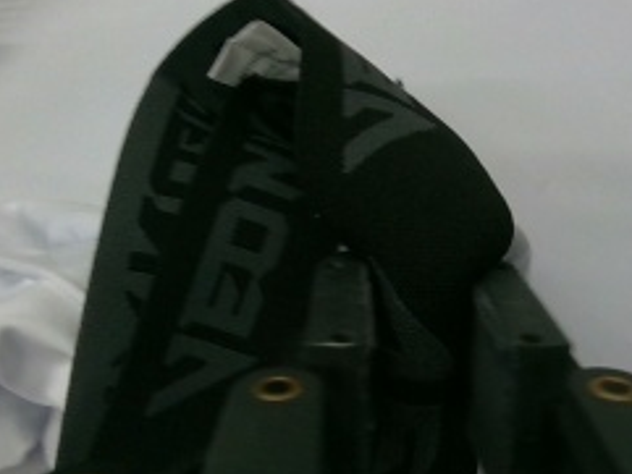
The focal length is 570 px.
How far is the black waistband @ column 239, row 271 to pixel column 612, row 422 in inches? Number only.
2.9
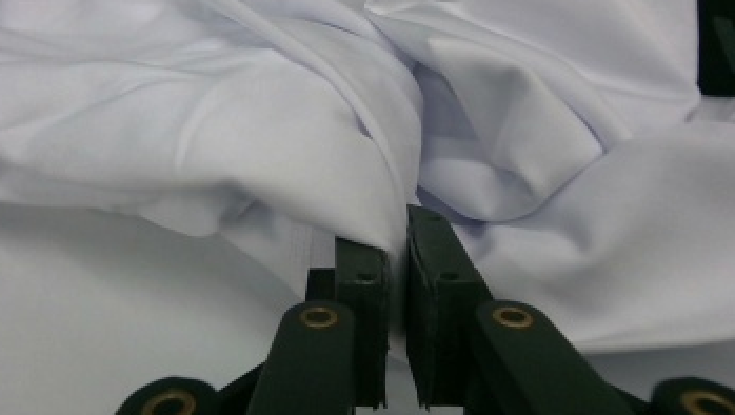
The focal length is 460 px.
How far is the white cloth @ column 365, row 186 to pixel column 603, row 209 in inches? Number only.
2.0
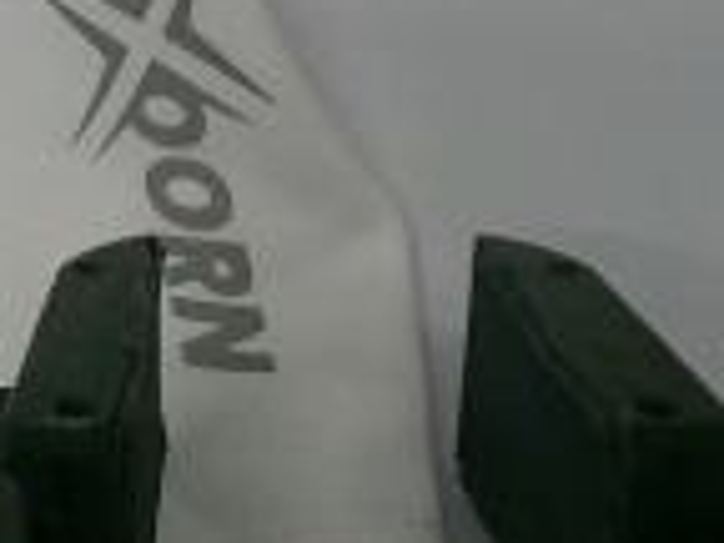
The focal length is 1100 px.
How far is the grey printed logo @ column 163, row 103 to pixel column 274, row 364 in inches? Number only.
1.7
